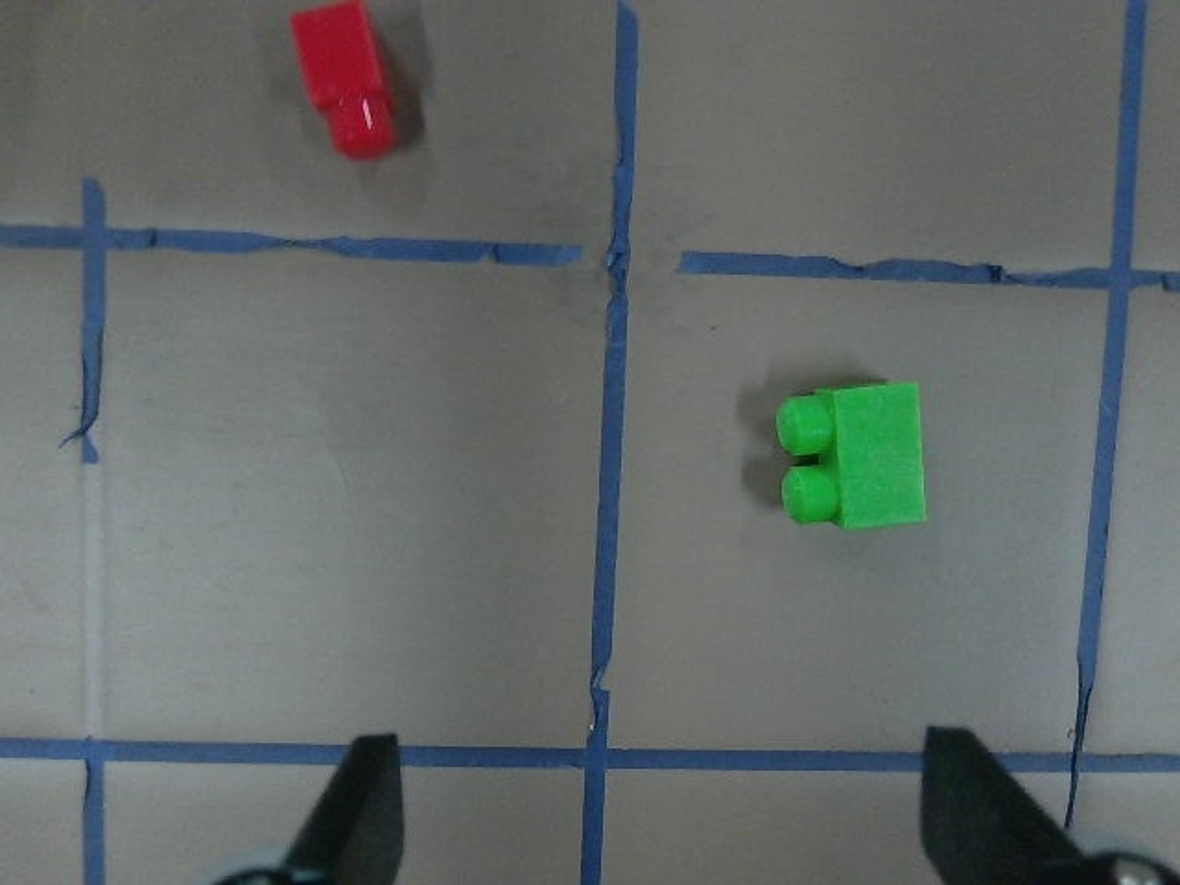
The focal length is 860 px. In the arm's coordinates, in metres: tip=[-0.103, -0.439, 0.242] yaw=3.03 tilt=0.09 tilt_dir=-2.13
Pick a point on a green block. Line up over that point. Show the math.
Green block: at (858, 434)
Where the gripper would land: (600, 550)
Gap right in the picture ≈ 0.113 m
Gap up in the picture ≈ 0.053 m
Picture right, in the arm's axes = (cos(yaw), sin(yaw)) = (cos(3.03), sin(3.03)) = (-0.994, 0.111)
Picture up, in the arm's axes = (-sin(yaw), cos(yaw)) = (-0.111, -0.994)
Move = gap right × picture right + gap up × picture up = 0.113 × (-0.994, 0.111) + 0.053 × (-0.111, -0.994) = (-0.118, -0.040) m
Goal = tip + move = (-0.103, -0.439) + (-0.118, -0.040) = (-0.221, -0.479) m
Length of the move = √((-0.118)² + (-0.040)²) = 0.125 m
Lined up before moving (within 0.02 m)? 0.125 ≥ 0.02, so no
